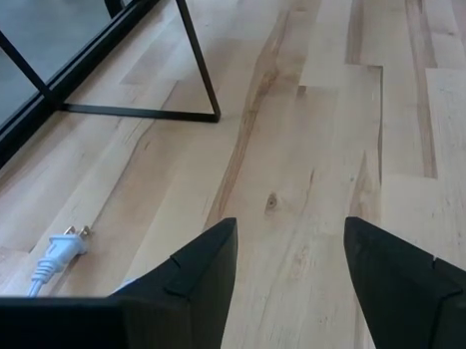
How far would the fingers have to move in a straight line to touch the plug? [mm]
201 millimeters
